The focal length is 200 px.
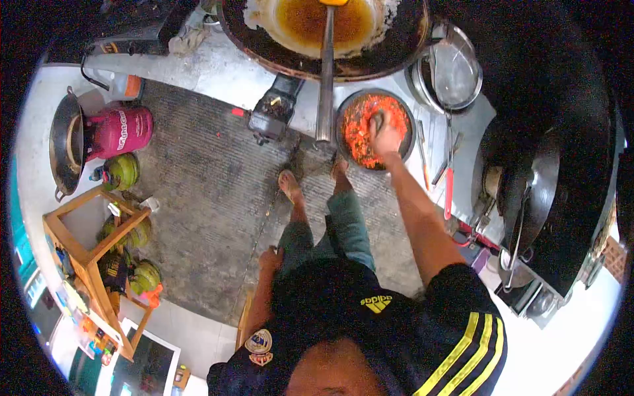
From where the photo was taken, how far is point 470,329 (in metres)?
0.123

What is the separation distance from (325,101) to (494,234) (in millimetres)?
1148

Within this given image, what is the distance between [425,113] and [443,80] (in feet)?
0.488

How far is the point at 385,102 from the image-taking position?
0.530 m

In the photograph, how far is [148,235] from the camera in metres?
1.056

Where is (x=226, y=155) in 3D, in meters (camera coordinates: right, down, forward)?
(-0.559, -0.255, 1.089)

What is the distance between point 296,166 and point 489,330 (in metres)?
1.149

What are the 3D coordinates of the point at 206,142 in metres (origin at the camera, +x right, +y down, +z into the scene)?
(-0.698, -0.341, 1.053)

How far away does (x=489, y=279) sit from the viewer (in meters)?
1.247

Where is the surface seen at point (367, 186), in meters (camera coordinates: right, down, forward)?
(0.299, -0.084, 1.299)

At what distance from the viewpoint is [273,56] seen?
31.7 cm

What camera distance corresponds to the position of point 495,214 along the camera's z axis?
2.468 feet

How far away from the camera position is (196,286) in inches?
51.21

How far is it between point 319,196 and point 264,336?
106.3 cm

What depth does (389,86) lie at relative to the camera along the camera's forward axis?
53.8cm

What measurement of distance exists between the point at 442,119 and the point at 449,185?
10.78 inches

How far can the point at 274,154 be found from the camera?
1.119 metres
